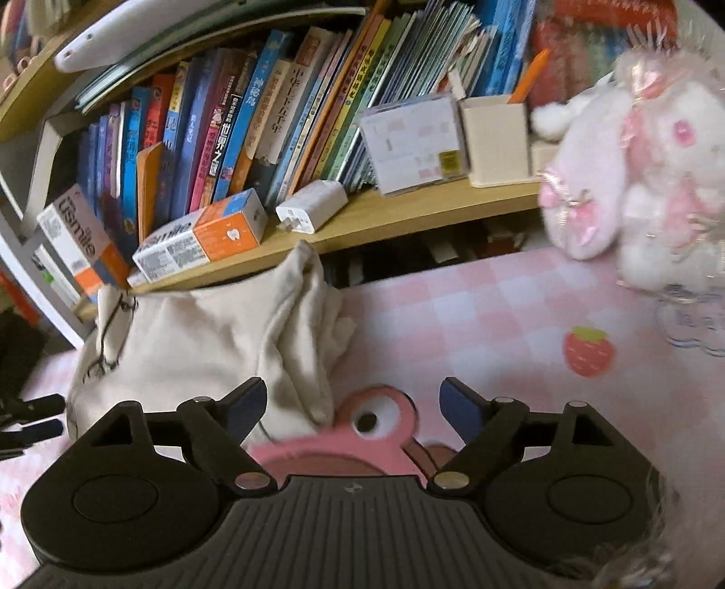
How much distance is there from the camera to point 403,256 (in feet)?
1.262

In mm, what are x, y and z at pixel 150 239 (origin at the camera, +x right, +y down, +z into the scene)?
(-218, -68, 315)

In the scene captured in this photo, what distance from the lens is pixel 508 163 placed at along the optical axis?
24.8 cm

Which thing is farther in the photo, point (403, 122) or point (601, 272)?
point (403, 122)

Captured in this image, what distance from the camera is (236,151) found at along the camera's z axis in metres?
0.288

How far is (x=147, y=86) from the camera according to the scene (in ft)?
0.779

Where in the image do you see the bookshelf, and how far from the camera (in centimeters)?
[408,213], 26.8 centimeters

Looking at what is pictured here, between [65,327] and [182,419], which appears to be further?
[65,327]

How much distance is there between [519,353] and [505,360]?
10 mm

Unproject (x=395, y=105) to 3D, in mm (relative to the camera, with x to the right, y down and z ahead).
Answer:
(36, -164, 246)

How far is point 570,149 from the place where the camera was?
18.8 centimetres

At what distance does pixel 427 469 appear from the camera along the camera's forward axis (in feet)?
0.515

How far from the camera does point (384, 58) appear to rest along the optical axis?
23.6 centimetres

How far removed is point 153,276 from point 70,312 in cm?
17.9

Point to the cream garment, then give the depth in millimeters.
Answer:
[204, 335], 226 millimeters

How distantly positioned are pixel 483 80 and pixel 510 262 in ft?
0.551

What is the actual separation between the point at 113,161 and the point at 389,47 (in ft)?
1.000

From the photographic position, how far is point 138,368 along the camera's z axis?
0.217 metres

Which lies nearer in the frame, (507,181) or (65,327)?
(507,181)
